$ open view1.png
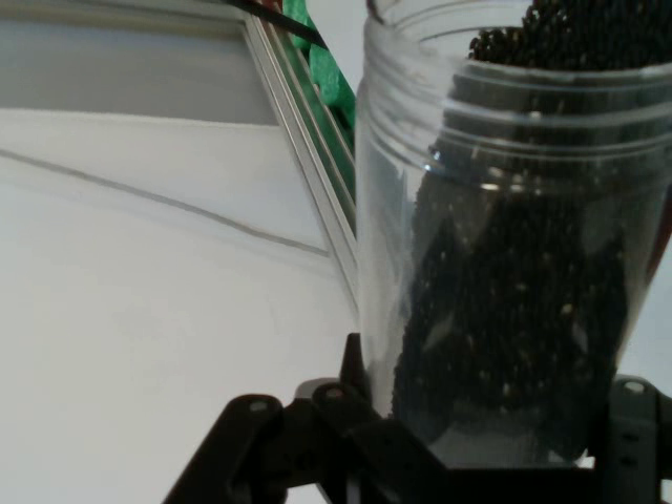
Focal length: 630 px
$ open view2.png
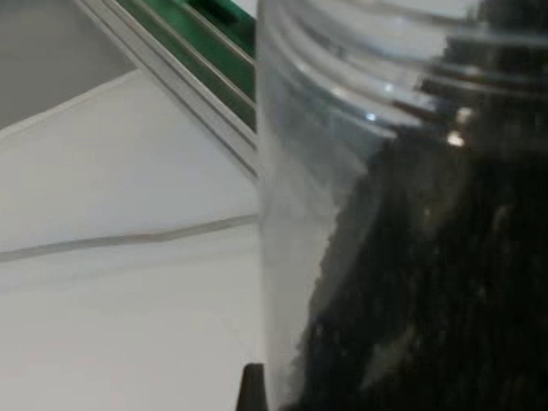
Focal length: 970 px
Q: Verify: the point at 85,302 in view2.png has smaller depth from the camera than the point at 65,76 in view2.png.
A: yep
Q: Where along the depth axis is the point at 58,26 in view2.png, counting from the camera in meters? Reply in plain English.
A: 1.022 metres or so.
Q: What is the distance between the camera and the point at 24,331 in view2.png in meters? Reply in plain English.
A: Depth: 0.716 metres.
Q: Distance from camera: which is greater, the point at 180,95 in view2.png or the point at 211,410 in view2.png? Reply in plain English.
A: Looks like the point at 180,95 in view2.png.
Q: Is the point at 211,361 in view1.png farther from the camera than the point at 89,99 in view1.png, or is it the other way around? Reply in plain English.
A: The point at 89,99 in view1.png is the more distant one.
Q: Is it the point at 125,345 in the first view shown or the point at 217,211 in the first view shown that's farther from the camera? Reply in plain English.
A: The point at 217,211 in the first view shown, it's more distant.
